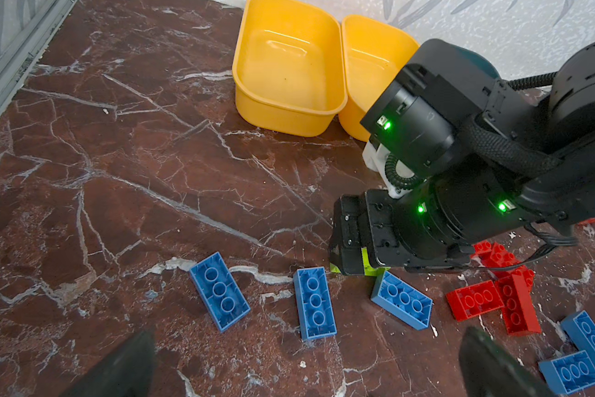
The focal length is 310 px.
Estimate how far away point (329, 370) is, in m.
0.315
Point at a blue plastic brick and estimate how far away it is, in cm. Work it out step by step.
Position in the image: (211, 277)
Opposite edges: (201, 261), (236, 321)
Size in the image = √((236 - 201)² + (321 - 261)²) = 69 px
Physical size ≈ 6.6 cm
Depth = focal length × physical size / size in the image = 310 × 6.6 / 69 = 29.7 cm
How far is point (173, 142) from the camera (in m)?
0.399
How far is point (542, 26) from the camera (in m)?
0.680
